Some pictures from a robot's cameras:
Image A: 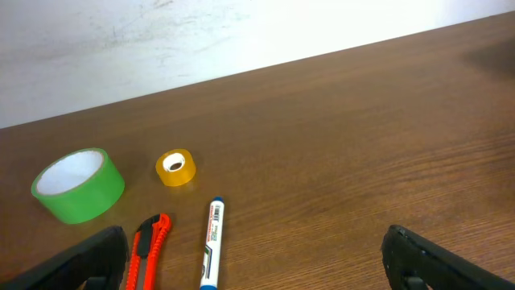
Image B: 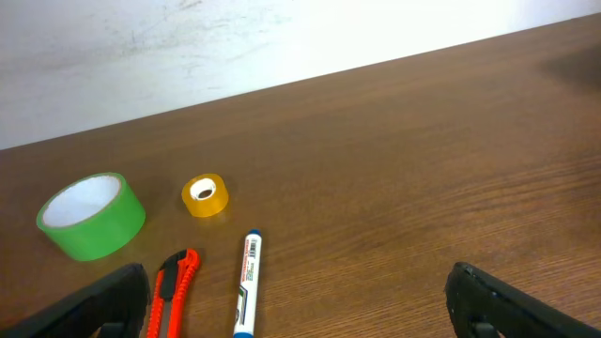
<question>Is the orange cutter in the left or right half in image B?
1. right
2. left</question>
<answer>2.</answer>
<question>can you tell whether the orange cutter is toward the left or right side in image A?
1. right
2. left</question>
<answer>2.</answer>
